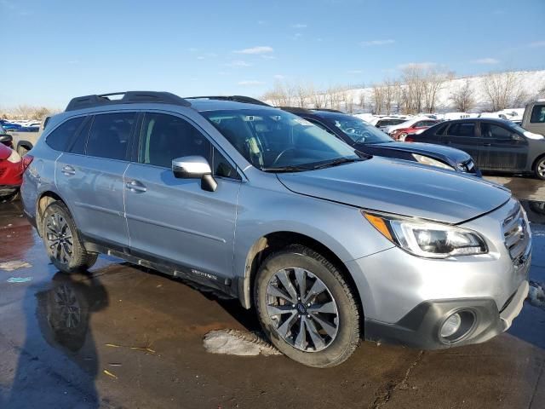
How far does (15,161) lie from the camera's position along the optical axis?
29.6ft

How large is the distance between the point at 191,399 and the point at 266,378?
0.50m

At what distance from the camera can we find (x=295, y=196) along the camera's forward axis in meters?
2.96

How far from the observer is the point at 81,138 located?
4621 mm

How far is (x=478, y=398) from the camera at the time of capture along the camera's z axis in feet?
8.78

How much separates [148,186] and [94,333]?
1.25 meters

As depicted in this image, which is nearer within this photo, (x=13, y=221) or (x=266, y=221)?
(x=266, y=221)

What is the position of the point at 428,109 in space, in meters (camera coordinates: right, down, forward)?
(22.14, -13.45, 64.06)

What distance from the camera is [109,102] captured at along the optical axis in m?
4.54

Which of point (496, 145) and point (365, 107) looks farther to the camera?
point (365, 107)

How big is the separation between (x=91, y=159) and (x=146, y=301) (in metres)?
1.46

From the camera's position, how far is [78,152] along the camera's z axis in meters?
4.58

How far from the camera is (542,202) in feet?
27.2

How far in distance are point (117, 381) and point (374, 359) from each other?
5.68 ft

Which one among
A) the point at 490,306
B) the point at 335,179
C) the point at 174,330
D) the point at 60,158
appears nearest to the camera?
the point at 490,306

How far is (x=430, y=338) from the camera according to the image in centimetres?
261

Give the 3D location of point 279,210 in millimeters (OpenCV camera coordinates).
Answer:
(48, 42, 2969)

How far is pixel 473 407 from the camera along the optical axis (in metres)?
2.59

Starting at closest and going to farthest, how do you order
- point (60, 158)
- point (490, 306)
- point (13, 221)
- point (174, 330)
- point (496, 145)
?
point (490, 306)
point (174, 330)
point (60, 158)
point (13, 221)
point (496, 145)

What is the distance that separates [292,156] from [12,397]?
2.50 m

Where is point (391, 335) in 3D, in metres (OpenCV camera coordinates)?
(0.71, 0.78, 2.69)

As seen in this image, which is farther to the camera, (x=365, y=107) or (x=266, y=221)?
(x=365, y=107)

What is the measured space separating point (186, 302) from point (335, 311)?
5.84 feet
